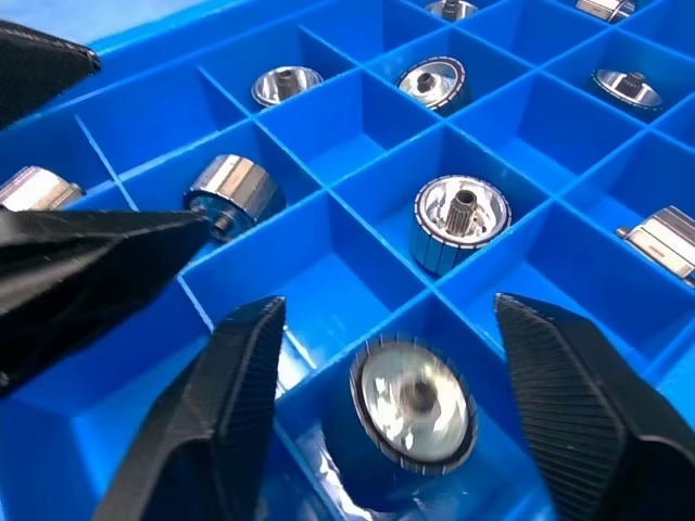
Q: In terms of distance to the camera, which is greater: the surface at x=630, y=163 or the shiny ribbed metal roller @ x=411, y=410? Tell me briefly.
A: The surface at x=630, y=163 is farther.
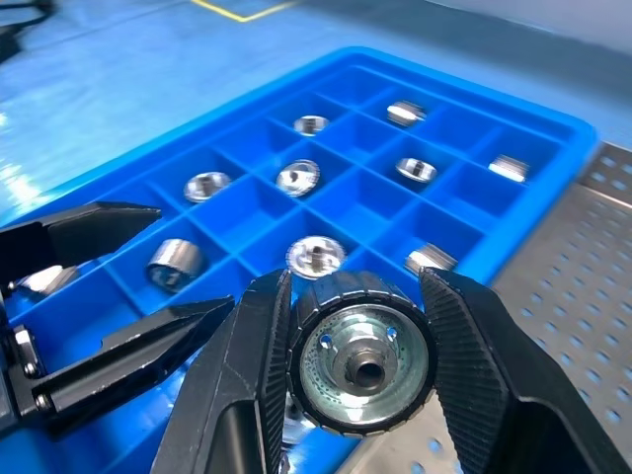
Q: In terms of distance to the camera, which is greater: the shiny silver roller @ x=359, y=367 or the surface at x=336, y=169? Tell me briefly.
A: The surface at x=336, y=169 is farther.
